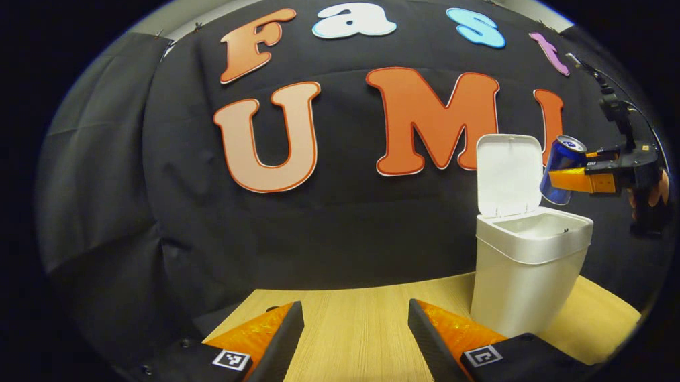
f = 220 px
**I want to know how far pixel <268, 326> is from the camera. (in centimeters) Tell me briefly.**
In camera coordinates, pixel <268, 326> has a depth of 9.2 centimeters.

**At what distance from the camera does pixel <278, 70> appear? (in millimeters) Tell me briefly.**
The camera is separated from pixel <278, 70> by 469 millimeters.

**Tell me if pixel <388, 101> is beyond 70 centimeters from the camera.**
Nope

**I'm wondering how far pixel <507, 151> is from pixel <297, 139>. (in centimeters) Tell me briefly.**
Pixel <297, 139> and pixel <507, 151> are 49.8 centimeters apart.

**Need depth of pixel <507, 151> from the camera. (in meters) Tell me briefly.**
From the viewpoint of this photo, pixel <507, 151> is 0.377 meters away.

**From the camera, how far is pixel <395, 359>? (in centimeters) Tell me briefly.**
Relative to the camera, pixel <395, 359> sits at a depth of 29.1 centimeters.

